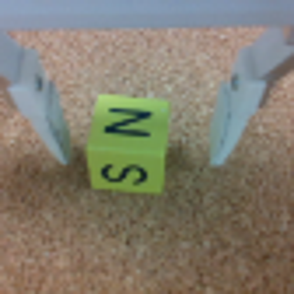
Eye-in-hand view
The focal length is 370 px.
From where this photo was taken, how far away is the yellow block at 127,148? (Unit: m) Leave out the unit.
0.159
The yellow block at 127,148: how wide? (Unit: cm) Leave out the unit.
3.4
